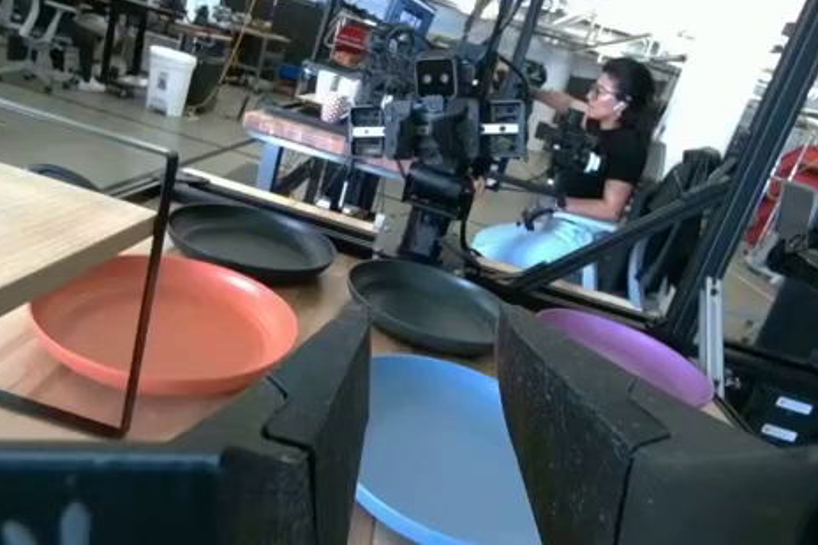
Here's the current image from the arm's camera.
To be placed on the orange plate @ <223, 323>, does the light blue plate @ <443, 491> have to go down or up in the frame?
up

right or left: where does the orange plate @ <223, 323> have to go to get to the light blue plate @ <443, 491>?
right

